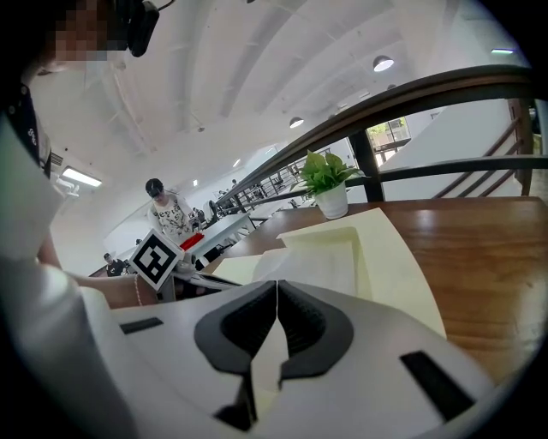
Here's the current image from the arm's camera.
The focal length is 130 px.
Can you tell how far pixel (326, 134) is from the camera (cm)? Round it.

36 cm

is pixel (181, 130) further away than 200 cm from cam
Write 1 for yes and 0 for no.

1

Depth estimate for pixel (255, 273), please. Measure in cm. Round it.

32 cm

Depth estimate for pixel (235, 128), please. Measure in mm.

3546 mm

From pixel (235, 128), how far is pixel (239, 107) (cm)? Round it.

66 cm

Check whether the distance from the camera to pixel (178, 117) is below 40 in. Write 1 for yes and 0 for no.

0

